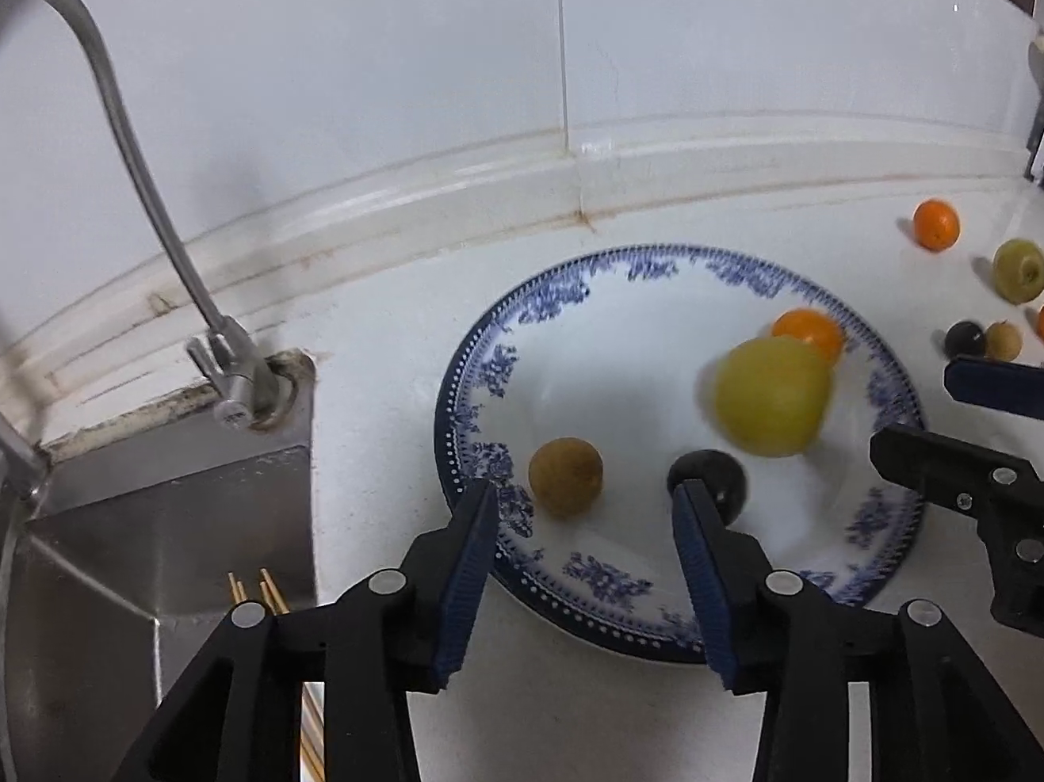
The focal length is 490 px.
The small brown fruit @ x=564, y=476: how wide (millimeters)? 26 millimeters.
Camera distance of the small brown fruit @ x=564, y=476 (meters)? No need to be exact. 0.17 meters.
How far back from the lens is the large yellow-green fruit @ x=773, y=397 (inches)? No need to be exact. 6 inches.
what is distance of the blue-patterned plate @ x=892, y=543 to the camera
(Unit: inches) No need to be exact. 6 inches.
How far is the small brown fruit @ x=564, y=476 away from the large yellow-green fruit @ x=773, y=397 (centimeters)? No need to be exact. 8 centimeters.
